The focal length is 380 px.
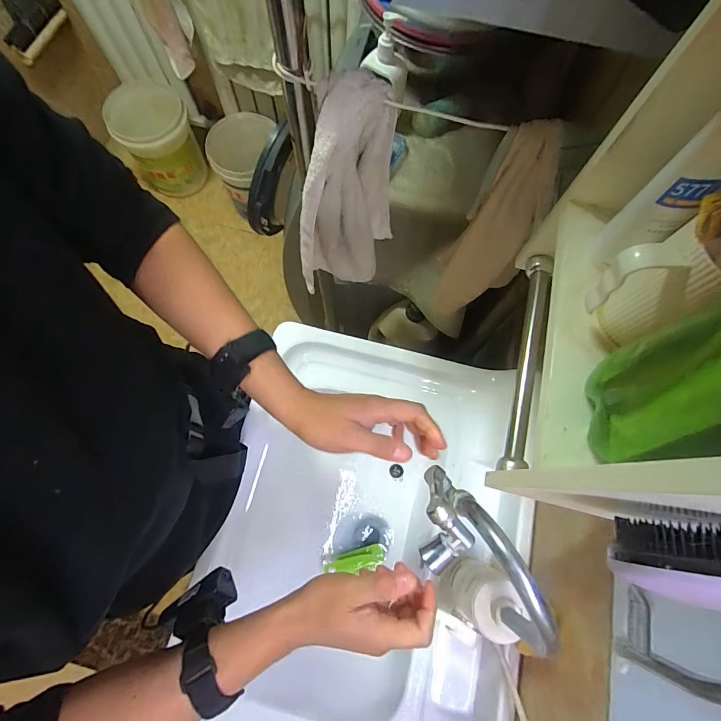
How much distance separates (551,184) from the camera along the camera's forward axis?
1.390ft

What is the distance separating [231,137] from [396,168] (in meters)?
1.032

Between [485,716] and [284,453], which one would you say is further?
[284,453]

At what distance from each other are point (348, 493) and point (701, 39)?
72.5cm

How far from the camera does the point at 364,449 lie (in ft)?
1.114

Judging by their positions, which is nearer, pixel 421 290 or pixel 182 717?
pixel 182 717

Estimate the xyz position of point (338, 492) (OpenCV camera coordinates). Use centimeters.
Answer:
(-4.2, 25.9, 74.3)

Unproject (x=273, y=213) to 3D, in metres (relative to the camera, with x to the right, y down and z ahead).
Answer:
(-0.264, -0.448, 1.152)

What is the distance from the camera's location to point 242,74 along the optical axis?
52.52 inches

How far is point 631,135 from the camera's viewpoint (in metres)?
0.290

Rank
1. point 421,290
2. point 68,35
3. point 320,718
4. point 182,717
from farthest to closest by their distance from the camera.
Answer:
1. point 68,35
2. point 421,290
3. point 320,718
4. point 182,717

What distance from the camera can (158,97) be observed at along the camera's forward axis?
1545mm

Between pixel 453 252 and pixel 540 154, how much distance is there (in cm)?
20.1

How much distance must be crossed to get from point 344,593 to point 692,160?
1.334 feet

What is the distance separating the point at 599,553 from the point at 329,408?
340mm

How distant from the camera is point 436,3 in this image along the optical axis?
0.341 m

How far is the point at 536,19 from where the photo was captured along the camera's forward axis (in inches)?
12.53

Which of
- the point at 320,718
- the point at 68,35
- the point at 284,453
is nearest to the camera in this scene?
the point at 320,718

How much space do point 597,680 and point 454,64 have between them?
0.973m

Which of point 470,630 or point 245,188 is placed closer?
point 470,630

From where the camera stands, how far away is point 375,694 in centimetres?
55.9

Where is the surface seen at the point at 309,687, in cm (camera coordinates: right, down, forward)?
(-7.6, 48.5, 56.2)

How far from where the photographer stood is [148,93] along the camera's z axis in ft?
5.079
